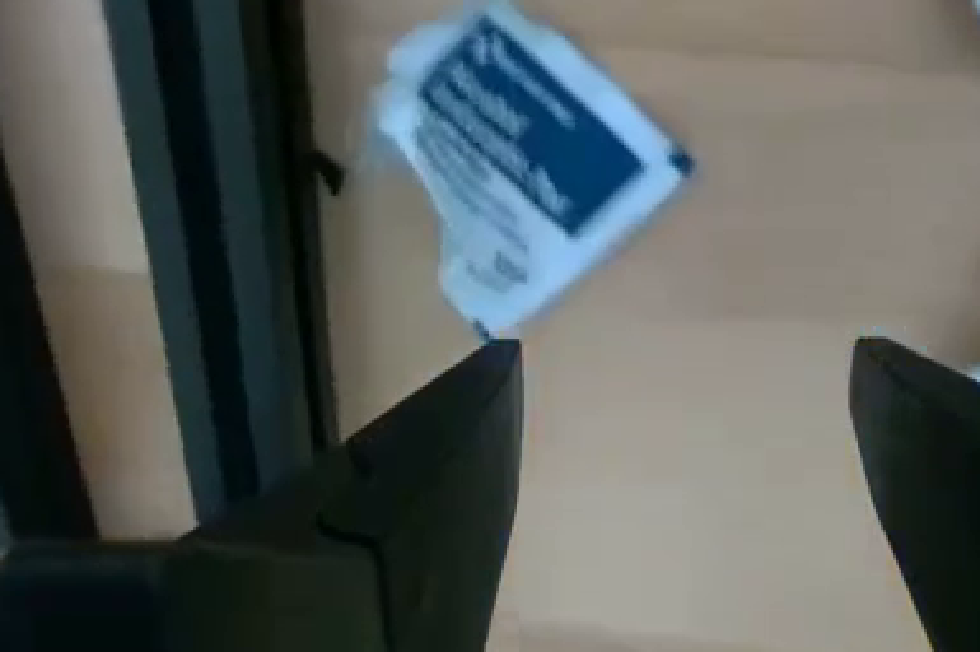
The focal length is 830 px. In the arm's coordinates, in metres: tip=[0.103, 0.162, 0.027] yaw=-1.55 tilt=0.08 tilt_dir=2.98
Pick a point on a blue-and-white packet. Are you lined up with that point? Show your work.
Blue-and-white packet: pixel (528, 159)
Where the gripper would land: (670, 249)
Offset right in the image ≈ -0.024 m
Offset up in the image ≈ 0.017 m
Image right, in the arm's axes = (cos(yaw), sin(yaw)) = (cos(-1.55), sin(-1.55)) = (0.021, -1.000)
Image up, in the arm's axes = (-sin(yaw), cos(yaw)) = (1.000, 0.021)
Move = offset right × image right + offset up × image up = -0.024 × (0.021, -1.000) + 0.017 × (1.000, 0.021) = (0.016, 0.024) m
New position = tip + move = (0.103, 0.162) + (0.016, 0.024) = (0.119, 0.186) m
Length of the move = √(0.016² + 0.024²) = 0.029 m
Lined up (within 0.02 m)? 0.029 ≥ 0.02, so no
